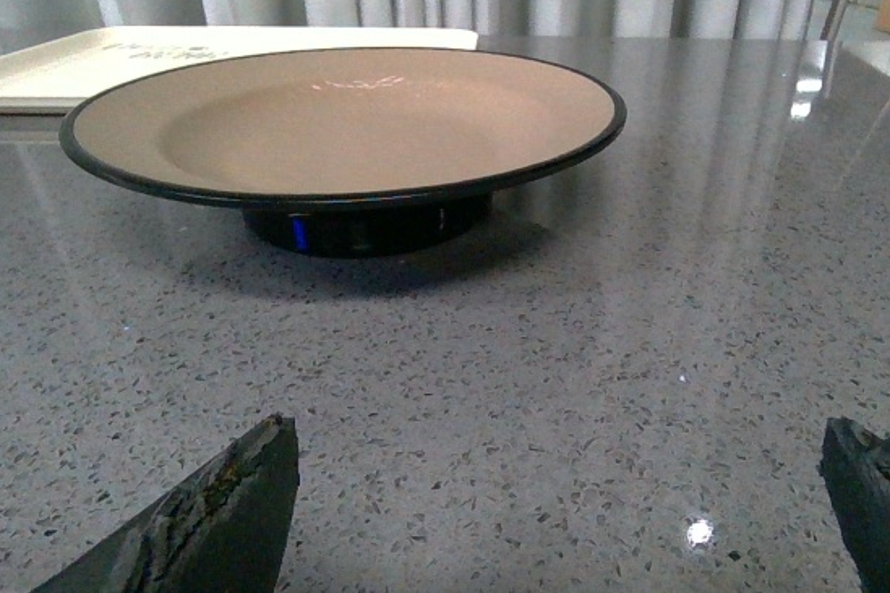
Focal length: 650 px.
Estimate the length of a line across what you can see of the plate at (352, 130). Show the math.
Physical span ≈ 19.5 cm
Edges: (69, 156), (620, 129)
Span in the image = √((620 - 69)² + (156 - 129)²) = 552 px
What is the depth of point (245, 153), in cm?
30.0
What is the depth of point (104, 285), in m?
0.232
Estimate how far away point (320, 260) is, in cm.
25.0
